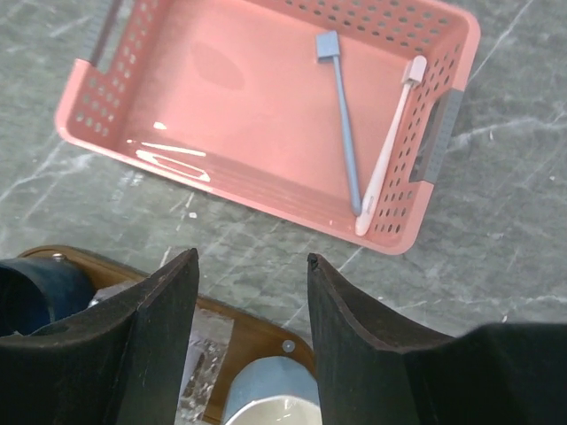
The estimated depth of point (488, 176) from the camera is 401 mm.
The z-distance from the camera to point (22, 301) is 323 mm.
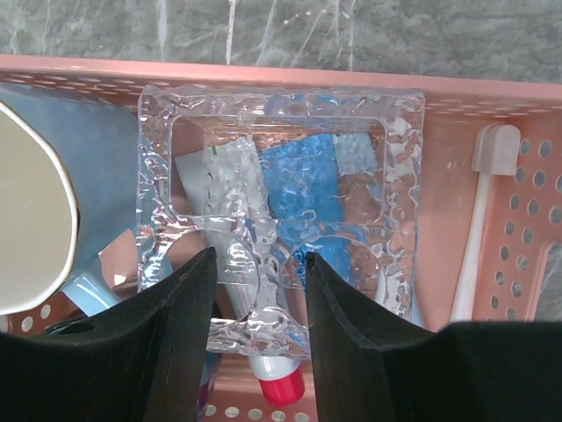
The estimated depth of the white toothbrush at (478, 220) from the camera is 227 mm.
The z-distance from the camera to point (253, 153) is 221 mm.
